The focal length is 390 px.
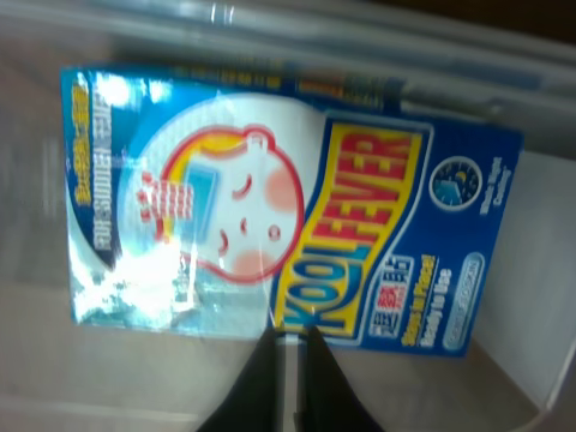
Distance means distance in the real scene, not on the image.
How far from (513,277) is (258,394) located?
0.18 meters

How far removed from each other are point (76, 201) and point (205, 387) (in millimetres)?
123

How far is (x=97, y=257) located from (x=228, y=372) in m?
0.10

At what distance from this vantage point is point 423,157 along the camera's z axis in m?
0.15

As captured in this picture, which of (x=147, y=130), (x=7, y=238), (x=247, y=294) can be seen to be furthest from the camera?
(x=7, y=238)

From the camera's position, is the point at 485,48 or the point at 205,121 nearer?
the point at 205,121

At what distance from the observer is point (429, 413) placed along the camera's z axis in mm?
225

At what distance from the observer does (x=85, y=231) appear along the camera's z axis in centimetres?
14.9

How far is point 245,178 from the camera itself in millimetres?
147

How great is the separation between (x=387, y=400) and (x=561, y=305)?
0.11 m

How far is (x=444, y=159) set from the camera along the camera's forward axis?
147mm

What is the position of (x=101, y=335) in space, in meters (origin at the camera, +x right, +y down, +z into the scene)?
(-0.095, 0.061, 0.198)

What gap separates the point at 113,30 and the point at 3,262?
0.12 m

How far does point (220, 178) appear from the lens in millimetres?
146

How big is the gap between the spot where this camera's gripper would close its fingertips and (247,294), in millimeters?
67

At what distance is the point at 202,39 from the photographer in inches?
6.31

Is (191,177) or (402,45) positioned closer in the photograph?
(191,177)

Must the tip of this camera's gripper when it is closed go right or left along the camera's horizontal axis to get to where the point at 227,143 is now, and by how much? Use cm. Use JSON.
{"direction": "left", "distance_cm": 2.3}

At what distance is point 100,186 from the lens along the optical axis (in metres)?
0.14

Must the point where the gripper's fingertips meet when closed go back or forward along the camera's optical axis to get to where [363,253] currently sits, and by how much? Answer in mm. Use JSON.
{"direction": "forward", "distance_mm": 61}

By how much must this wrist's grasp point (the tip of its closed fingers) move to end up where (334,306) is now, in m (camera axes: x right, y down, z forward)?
(0.019, 0.003, 0.067)

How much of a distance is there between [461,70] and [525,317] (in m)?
0.14

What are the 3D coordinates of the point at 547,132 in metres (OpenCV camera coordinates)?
(0.123, -0.039, 0.181)

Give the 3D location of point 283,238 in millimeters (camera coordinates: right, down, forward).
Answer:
(-2, 9, 153)

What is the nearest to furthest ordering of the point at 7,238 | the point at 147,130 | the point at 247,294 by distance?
1. the point at 147,130
2. the point at 247,294
3. the point at 7,238

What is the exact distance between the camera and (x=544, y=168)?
184 millimetres

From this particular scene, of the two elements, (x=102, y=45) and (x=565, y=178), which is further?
(x=565, y=178)
